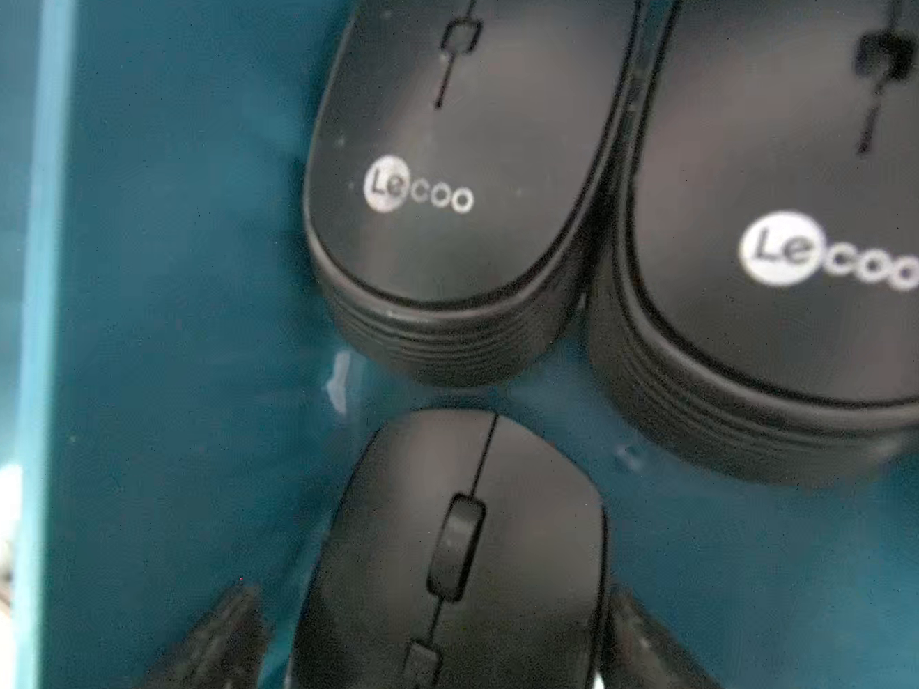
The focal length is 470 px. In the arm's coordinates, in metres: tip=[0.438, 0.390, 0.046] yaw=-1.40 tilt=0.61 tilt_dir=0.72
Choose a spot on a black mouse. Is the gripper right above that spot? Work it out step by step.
Black mouse: pixel (451, 592)
Spot straight below the gripper: (430, 618)
Gap right in the image ~ 0.006 m
Gap up in the image ~ 0.008 m
Image right, in the arm's axes = (cos(yaw), sin(yaw)) = (cos(-1.40), sin(-1.40)) = (0.170, -0.985)
Image up, in the arm's axes = (-sin(yaw), cos(yaw)) = (0.985, 0.170)
Move = gap right * image right + gap up * image up = 0.006 * (0.170, -0.985) + 0.008 * (0.985, 0.170) = (0.009, -0.005) m
New position = tip + move = (0.438, 0.390) + (0.009, -0.005) = (0.447, 0.385) m
Distance to move = sqrt(0.009**2 + (-0.005)**2) = 0.010 m
Lined up (within 0.02 m)? 0.010 < 0.02, so yes
